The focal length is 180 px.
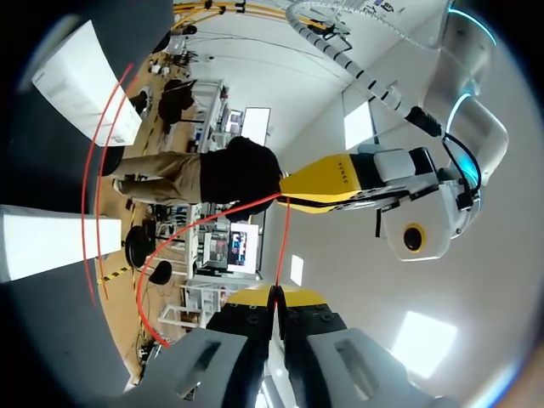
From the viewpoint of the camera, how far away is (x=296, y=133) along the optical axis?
14.358ft

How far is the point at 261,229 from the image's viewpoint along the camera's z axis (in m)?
6.136

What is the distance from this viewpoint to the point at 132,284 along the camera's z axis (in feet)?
4.560

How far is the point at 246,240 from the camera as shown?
2.157 metres

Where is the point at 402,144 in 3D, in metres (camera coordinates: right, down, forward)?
(1.330, -0.668, 1.465)

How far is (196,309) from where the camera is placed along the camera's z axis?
2.610 m

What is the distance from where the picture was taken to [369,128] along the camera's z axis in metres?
1.981

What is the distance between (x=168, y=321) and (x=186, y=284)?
6.589 ft

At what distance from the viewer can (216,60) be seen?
75.15 inches

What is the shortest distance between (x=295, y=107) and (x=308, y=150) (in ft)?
3.379

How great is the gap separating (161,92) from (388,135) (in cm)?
275.6

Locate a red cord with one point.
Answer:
(285, 242)

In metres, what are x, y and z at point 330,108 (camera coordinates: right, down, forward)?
(1.047, -1.946, 2.999)

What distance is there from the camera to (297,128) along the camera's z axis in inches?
163.17

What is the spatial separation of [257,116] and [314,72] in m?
1.199

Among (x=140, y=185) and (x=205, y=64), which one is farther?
(x=205, y=64)

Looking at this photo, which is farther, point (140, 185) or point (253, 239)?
point (253, 239)

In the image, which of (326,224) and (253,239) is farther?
(326,224)
